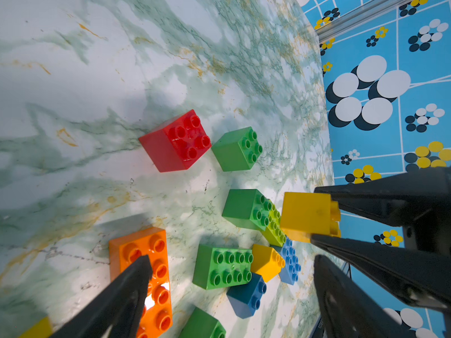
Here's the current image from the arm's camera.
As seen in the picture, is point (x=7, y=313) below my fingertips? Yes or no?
Yes.
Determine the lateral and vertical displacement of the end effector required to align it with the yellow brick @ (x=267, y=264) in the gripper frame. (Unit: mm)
The gripper should go 47 millimetres right and 118 millimetres down.
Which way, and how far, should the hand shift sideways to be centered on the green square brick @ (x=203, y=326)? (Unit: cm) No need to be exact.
2 centimetres left, roughly.
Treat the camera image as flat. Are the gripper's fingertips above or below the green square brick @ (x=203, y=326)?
The gripper's fingertips appear above the green square brick @ (x=203, y=326) in the camera image.
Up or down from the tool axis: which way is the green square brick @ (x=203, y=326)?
Go down.
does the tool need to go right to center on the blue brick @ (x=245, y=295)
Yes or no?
yes
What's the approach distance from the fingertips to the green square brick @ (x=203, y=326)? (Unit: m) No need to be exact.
0.02 metres forward.
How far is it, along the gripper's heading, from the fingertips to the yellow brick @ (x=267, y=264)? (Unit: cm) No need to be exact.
Around 9 centimetres to go.
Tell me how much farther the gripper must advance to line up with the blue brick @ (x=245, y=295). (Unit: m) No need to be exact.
About 0.05 metres.
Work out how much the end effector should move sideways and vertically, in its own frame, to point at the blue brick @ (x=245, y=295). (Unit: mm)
In the gripper's own frame, pointing the fingers straight at the blue brick @ (x=245, y=295) calls for a shift of 17 millimetres right and 118 millimetres down.
